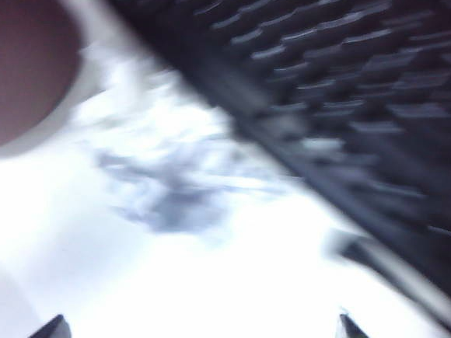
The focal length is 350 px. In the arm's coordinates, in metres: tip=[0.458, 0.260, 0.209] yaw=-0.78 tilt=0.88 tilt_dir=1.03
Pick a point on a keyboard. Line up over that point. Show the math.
Keyboard: pixel (347, 98)
Going straight down, the gripper lands at: (275, 305)
Error right in the image ≈ 0.046 m
Error up in the image ≈ 0.110 m
Image right, in the arm's axes = (cos(yaw), sin(yaw)) = (cos(-0.78), sin(-0.78)) = (0.711, -0.703)
Image up, in the arm's axes = (-sin(yaw), cos(yaw)) = (0.703, 0.711)
Move = error right × image right + error up × image up = 0.046 × (0.711, -0.703) + 0.110 × (0.703, 0.711) = (0.110, 0.046) m
New position = tip + move = (0.458, 0.260) + (0.110, 0.046) = (0.568, 0.306) m
Length of the move = √(0.110² + 0.046²) = 0.119 m
Lined up to begin with (within 0.02 m)? 0.119 ≥ 0.02, so no
